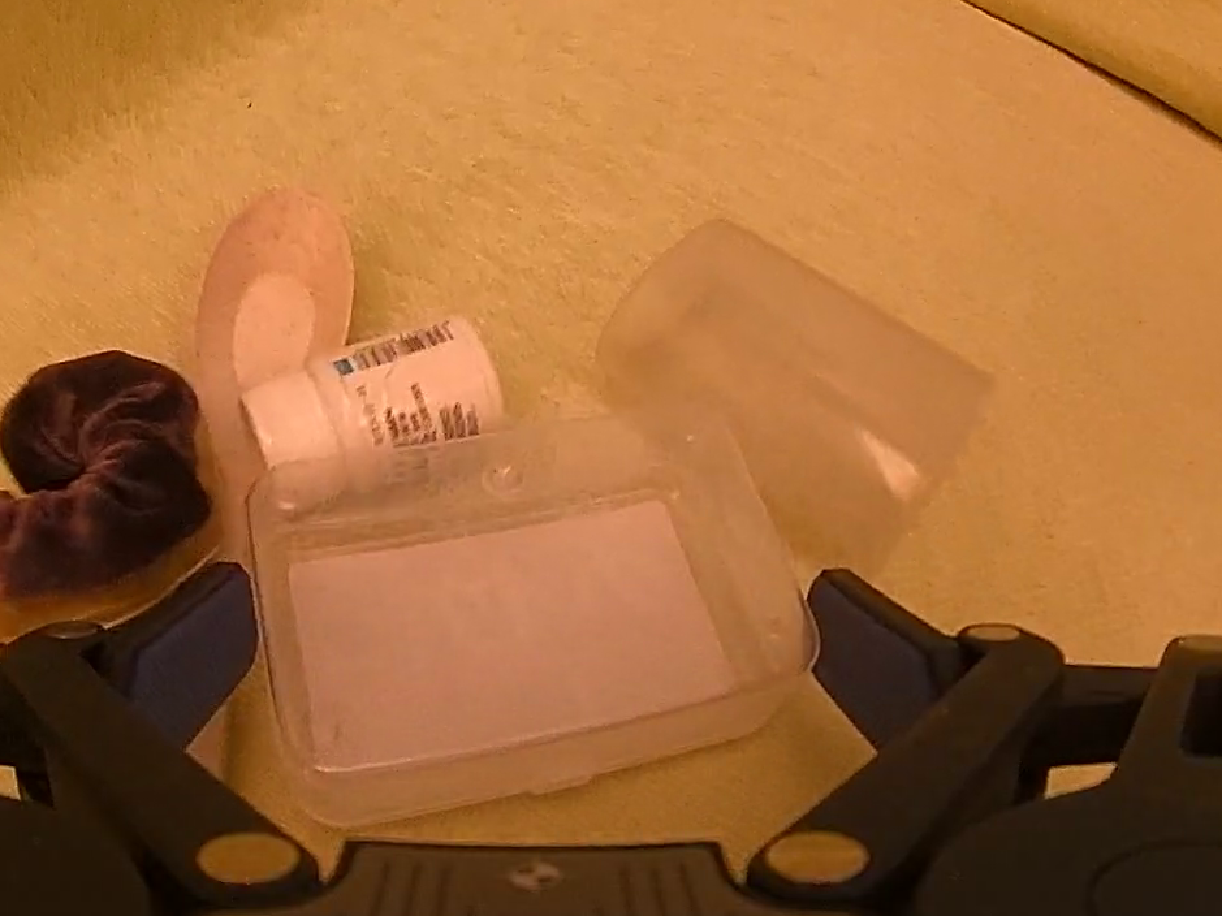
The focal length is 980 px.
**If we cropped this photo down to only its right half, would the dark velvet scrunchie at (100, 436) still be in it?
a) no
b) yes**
a)

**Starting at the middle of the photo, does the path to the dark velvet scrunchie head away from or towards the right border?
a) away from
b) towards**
a)

